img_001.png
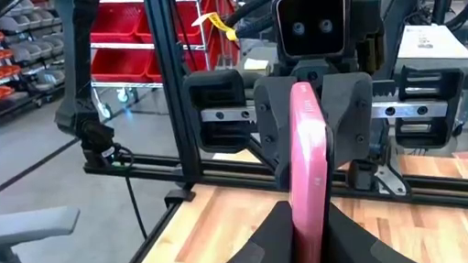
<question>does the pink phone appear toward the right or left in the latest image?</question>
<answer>right</answer>
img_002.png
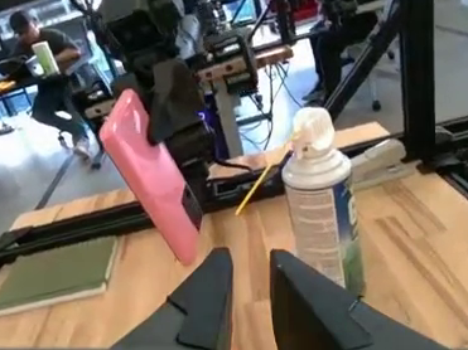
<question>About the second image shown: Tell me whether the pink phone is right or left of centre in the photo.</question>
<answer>left</answer>
